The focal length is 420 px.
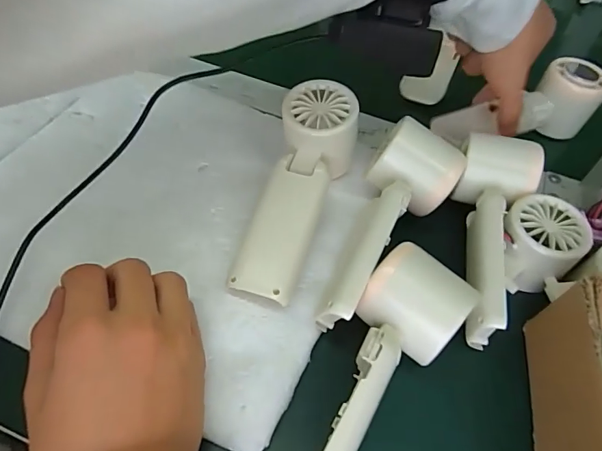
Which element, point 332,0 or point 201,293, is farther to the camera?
point 201,293

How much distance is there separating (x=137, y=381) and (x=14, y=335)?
0.366 feet

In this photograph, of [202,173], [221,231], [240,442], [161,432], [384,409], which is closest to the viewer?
[161,432]

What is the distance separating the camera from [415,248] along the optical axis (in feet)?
0.823

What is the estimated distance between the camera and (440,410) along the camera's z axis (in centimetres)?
24.6

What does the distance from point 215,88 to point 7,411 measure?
29.6 centimetres

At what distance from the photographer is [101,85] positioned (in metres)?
0.376

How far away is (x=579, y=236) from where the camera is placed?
0.877ft

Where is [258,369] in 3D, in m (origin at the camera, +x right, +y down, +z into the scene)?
(-0.025, 0.084, 0.243)

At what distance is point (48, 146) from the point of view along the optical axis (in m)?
0.343

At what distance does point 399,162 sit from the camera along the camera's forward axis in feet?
0.966

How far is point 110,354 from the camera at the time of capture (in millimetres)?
194

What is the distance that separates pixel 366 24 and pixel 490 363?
0.747ft

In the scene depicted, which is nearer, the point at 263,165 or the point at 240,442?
the point at 240,442

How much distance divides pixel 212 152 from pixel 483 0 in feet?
0.708

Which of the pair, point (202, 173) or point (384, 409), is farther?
point (202, 173)

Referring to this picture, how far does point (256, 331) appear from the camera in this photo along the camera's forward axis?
25.6 centimetres

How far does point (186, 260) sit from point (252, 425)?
0.379ft

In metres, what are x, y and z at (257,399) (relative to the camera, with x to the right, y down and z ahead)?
(-0.024, 0.097, 0.233)

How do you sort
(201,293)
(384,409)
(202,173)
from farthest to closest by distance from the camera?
(202,173) → (201,293) → (384,409)

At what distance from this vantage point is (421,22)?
270 mm

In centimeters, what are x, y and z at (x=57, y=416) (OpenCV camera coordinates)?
(-10.3, 8.2, 18.3)

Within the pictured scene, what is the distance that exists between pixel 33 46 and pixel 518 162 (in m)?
0.294
